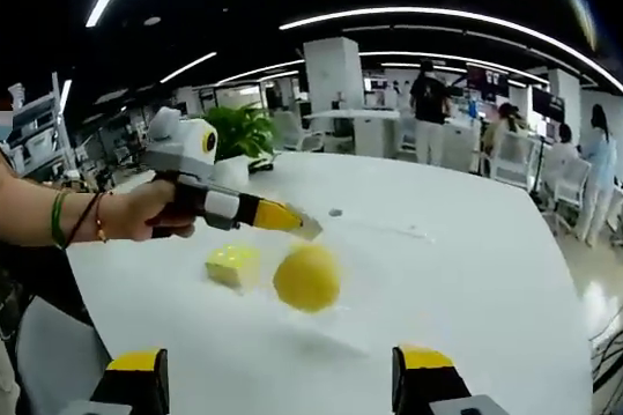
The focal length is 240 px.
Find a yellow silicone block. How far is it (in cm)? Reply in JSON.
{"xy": [234, 265], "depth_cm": 44.6}
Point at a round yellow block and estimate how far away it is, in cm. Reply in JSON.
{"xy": [308, 276], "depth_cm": 27.7}
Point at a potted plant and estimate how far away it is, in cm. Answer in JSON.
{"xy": [244, 127], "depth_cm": 77.4}
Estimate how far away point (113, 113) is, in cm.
431.3
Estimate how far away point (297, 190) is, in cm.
80.5
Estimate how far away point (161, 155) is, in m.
0.22
